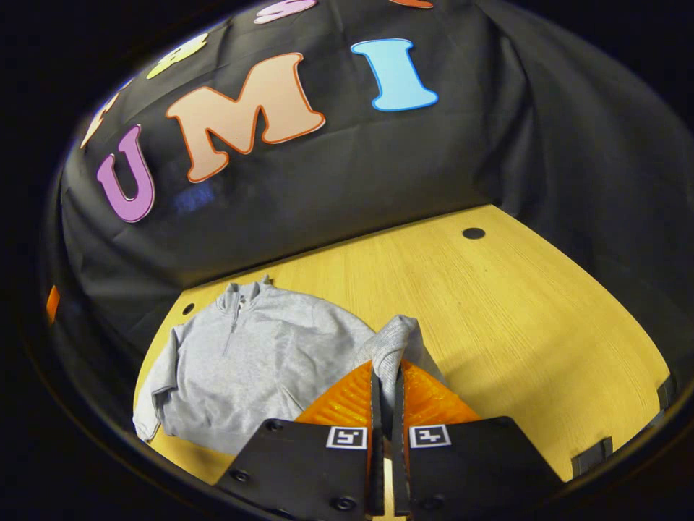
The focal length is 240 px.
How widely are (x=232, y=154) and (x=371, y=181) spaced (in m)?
0.36

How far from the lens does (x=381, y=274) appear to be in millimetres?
462

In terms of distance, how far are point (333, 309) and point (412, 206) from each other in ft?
1.17

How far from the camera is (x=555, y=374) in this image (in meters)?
0.16

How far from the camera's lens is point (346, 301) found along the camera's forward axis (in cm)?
43.0

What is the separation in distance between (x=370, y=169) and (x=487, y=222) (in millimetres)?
324

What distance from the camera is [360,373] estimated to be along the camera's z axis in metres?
0.12

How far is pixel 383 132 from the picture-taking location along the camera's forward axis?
46.2cm

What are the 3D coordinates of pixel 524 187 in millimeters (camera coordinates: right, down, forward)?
(515, -258, 512)

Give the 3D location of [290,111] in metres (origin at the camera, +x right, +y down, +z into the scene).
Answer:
(-0.152, -0.388, 0.426)

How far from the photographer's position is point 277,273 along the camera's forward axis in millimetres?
609

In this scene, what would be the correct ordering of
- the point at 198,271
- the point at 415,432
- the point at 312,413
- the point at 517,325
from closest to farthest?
the point at 415,432 → the point at 312,413 → the point at 517,325 → the point at 198,271

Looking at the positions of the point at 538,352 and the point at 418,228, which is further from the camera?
the point at 418,228

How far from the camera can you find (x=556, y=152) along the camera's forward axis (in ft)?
1.32

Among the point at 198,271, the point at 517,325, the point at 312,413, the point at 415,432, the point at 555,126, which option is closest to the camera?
the point at 415,432

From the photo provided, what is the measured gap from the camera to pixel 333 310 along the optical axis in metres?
0.38

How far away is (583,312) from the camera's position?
0.651 ft

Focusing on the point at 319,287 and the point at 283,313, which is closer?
the point at 283,313

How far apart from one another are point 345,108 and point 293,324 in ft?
1.72

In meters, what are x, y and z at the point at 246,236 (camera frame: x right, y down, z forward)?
(-0.278, -0.075, 0.596)

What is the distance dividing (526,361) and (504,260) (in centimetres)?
23.6

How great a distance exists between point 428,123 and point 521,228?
0.36 meters

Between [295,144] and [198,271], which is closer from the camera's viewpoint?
[295,144]
